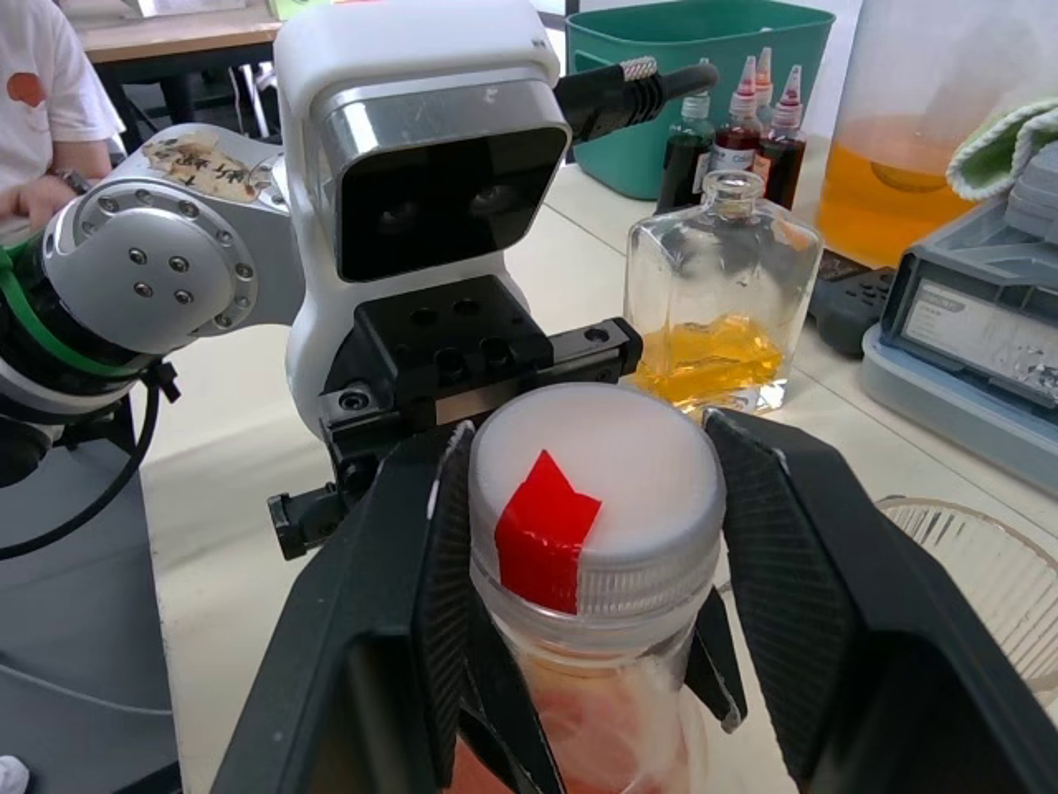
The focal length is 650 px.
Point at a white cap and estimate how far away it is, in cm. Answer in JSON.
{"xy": [599, 483], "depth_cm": 8.7}
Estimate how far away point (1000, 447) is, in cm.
34.0
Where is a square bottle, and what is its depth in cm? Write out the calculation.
Position in the image: (723, 301)
Edges: (627, 267), (804, 315)
Span in the image = √((804 - 627)² + (315 - 267)²) = 183 px
Real span ≈ 10.0 cm
Distance = focal length × real span / span in the image = 650 × 10.0 / 183 = 35.5 cm
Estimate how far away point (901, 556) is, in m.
0.06
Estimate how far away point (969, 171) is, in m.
0.43
